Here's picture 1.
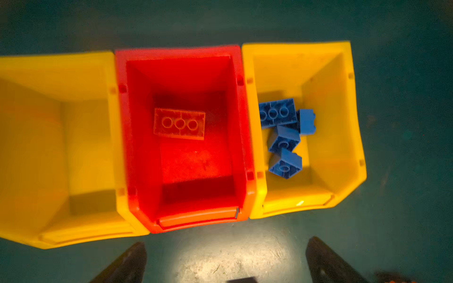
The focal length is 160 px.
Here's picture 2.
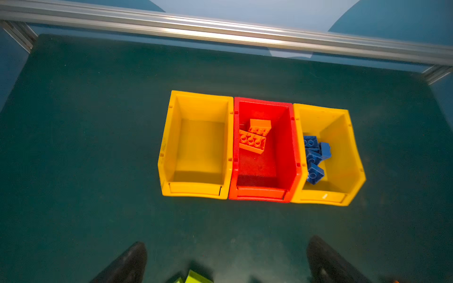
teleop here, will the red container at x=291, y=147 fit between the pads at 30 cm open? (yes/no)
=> yes
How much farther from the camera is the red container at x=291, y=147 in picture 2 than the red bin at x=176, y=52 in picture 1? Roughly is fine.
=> 15 cm
